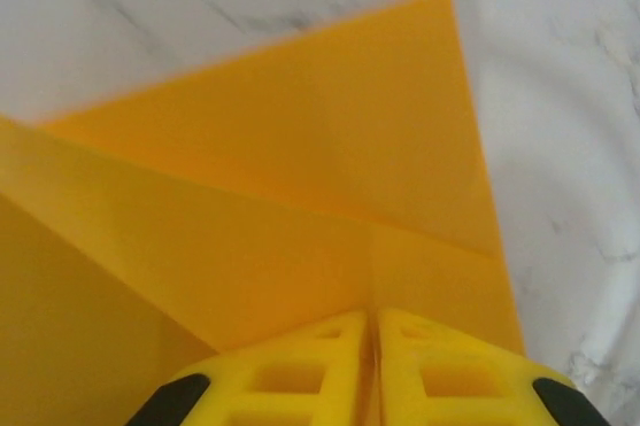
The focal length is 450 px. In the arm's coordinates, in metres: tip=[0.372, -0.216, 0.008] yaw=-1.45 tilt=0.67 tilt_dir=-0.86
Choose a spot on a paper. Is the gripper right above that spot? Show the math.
Paper: at (287, 147)
Going straight down, the gripper lands at: (370, 331)
Gap right in the picture ≈ -0.018 m
Gap up in the picture ≈ 0.040 m
Picture right, in the arm's axes = (cos(yaw), sin(yaw)) = (cos(-1.45), sin(-1.45)) = (0.121, -0.993)
Picture up, in the arm's axes = (-sin(yaw), cos(yaw)) = (0.993, 0.121)
Move = gap right × picture right + gap up × picture up = -0.018 × (0.121, -0.993) + 0.040 × (0.993, 0.121) = (0.038, 0.023) m
Goal = tip + move = (0.372, -0.216) + (0.038, 0.023) = (0.410, -0.193) m
Length of the move = √(0.038² + 0.023²) = 0.044 m
Lined up (within 0.02 m)? 0.044 ≥ 0.02, so no
